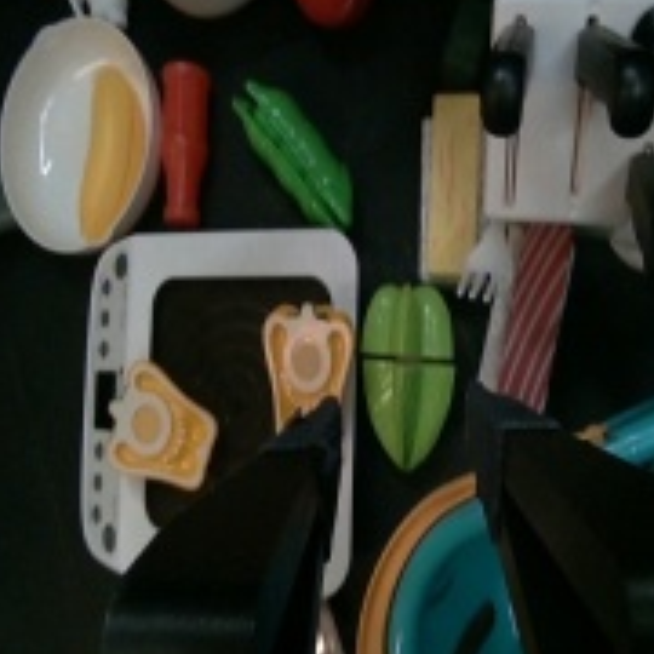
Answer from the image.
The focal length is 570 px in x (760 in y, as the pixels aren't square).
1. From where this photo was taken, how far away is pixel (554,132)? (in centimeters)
Roughly 20.6 cm.
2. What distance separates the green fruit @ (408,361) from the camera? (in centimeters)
Looks like 29.9 cm.
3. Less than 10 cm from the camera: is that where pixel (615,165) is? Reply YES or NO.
NO.
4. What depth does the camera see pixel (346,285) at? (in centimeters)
Approximately 30.6 cm.
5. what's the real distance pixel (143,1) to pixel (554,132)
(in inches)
It comes to 11.4 in.
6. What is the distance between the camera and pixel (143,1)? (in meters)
Around 0.385 m.
